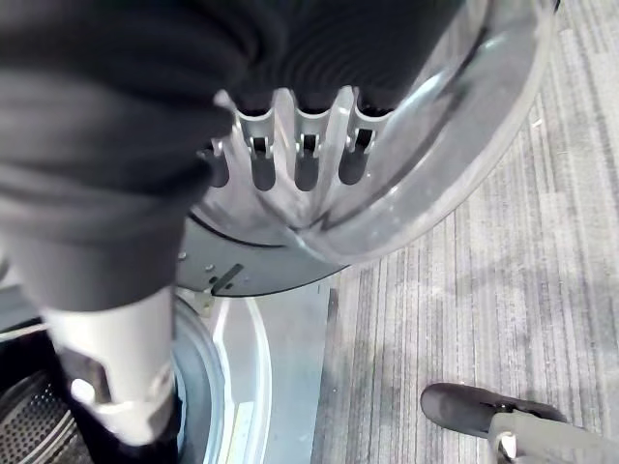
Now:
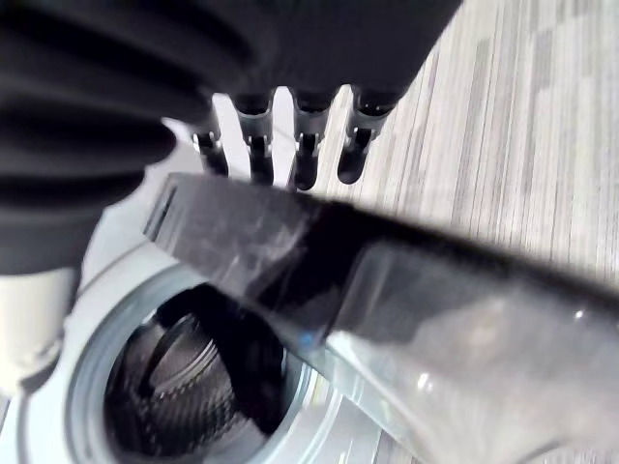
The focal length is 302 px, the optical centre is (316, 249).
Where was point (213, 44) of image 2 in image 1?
on the gripper
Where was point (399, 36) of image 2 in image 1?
on the gripper
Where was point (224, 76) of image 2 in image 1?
on the gripper
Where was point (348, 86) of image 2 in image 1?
on the gripper
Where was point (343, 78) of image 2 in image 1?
on the gripper
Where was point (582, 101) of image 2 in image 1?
on the gripper
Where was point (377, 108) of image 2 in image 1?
on the gripper
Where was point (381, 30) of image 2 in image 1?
on the gripper
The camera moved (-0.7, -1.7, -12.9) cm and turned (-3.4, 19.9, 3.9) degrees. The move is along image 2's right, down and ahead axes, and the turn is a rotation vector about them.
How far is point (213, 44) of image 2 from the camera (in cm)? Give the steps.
Match in image 1: it moves with the camera, so can't triangulate
Estimated depth ~ 7.1 cm
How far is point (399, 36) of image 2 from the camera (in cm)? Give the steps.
Match in image 1: it moves with the camera, so can't triangulate
Estimated depth ~ 5.8 cm
